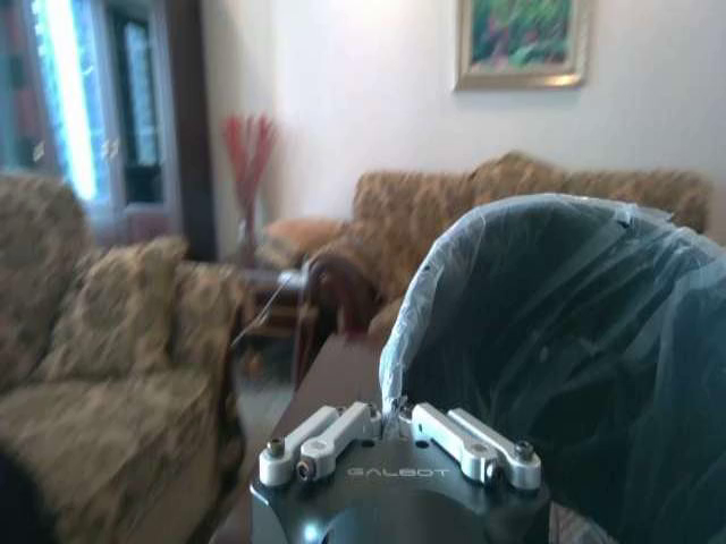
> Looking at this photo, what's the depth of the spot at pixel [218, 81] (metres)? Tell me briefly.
Estimated at 2.78 meters.
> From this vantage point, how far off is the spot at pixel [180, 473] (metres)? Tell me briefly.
The camera is 1.13 meters from the spot at pixel [180, 473].
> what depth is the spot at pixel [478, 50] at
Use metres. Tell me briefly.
About 2.44 meters from the camera.
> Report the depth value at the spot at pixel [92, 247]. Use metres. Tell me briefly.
Roughly 1.46 meters from the viewpoint.
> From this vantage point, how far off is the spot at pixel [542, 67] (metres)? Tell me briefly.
I'd estimate 2.40 meters.
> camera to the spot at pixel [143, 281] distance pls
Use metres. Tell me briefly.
Maybe 1.29 meters.
